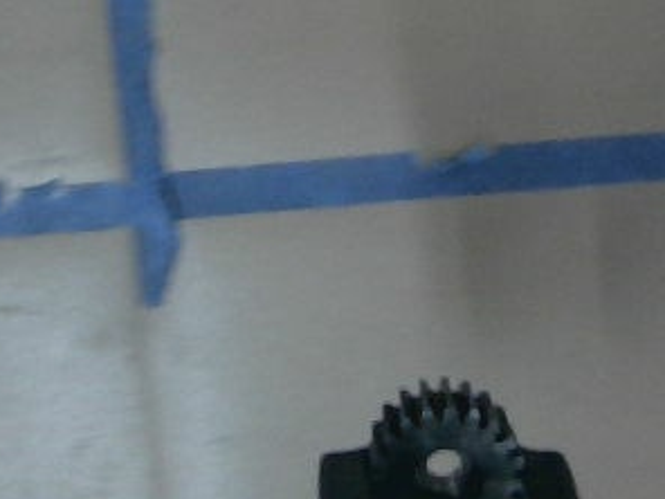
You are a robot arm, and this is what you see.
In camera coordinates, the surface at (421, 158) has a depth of 21.2 cm.
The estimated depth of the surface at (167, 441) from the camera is 22.5 cm.
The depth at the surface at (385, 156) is 21.2 cm.
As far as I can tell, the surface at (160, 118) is 21.3 cm from the camera.
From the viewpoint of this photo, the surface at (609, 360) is 21.7 cm away.
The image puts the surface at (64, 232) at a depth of 21.8 cm.
